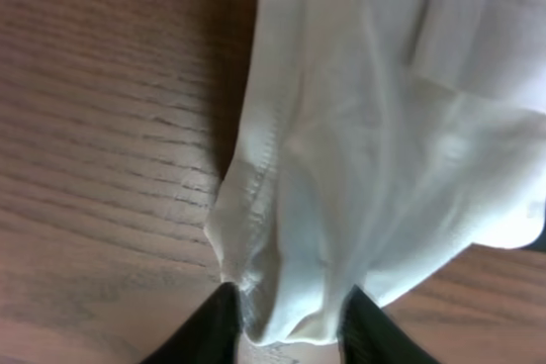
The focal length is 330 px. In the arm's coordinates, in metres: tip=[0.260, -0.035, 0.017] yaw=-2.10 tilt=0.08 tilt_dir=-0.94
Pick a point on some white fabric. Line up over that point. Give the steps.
White fabric: pixel (403, 151)
Where the gripper would land: (285, 298)
Gap right in the image ≈ 0.031 m
Gap up in the image ≈ 0.041 m
Image right, in the arm's axes = (cos(yaw), sin(yaw)) = (cos(-2.10), sin(-2.10)) = (-0.505, -0.863)
Image up, in the arm's axes = (-sin(yaw), cos(yaw)) = (0.863, -0.505)
Move = gap right × image right + gap up × image up = 0.031 × (-0.505, -0.863) + 0.041 × (0.863, -0.505) = (0.020, -0.047) m
New position = tip + move = (0.260, -0.035) + (0.020, -0.047) = (0.280, -0.082) m
Distance to move = √(0.020² + (-0.047)²) = 0.051 m
Lined up before moving (within 0.02 m)? 0.051 ≥ 0.02, so no
